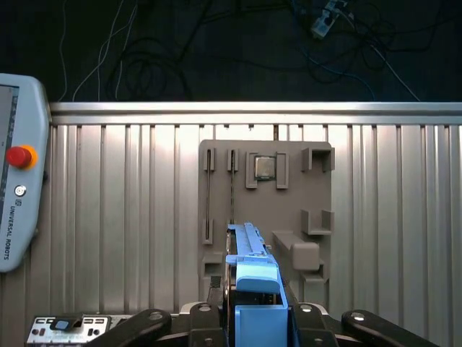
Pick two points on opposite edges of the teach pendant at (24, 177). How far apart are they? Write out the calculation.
Physical span ≈ 26.6 cm
Edge pixels: (24, 76), (24, 252)
Span in pixels = 252 − 76 = 176 px
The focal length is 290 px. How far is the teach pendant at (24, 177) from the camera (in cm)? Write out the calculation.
Distance from the camera = focal length × physical span ÷ span in pixels = 290 × 26.6 ÷ 176 = 43.8 cm
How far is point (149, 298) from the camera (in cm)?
45.0
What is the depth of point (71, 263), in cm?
45.3
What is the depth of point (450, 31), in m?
1.282
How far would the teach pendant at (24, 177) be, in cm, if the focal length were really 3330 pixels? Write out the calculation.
Distance from the camera = focal length × physical span ÷ span in pixels = 3330 × 26.6 ÷ 176 = 503.3 cm
